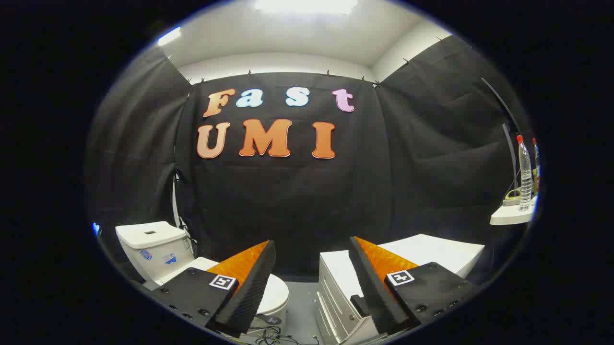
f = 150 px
Does the white drawer cabinet at <427, 254> appear closer to the camera than pixel <282, 75> in this picture? Reply YES or NO. YES.
Guess how far pixel <346, 82> is from the lens. Answer in a sentence. Relative to the camera, pixel <346, 82> sits at a depth of 1.204 meters.
Depth reading at pixel <326, 204>? Answer in a sentence. From the viewpoint of this photo, pixel <326, 204> is 1.068 meters away.
The white drawer cabinet at <427, 254> from pixel <232, 142>, distance? Answer in a sentence. The distance of the white drawer cabinet at <427, 254> from pixel <232, 142> is about 1.441 meters.
What's the spatial distance between pixel <278, 98> and pixel <268, 194>? Answer in a sentence. Pixel <268, 194> lies at a distance from pixel <278, 98> of about 0.884 meters.
What's the distance to pixel <278, 98> from the camera position? Answer in a sentence. The camera is separated from pixel <278, 98> by 1.112 meters.
Taking depth into account, what's the distance between pixel <303, 143> and pixel <282, 75>? Answer in a sentence. distance from pixel <303, 143> to pixel <282, 75> is roughly 0.832 meters
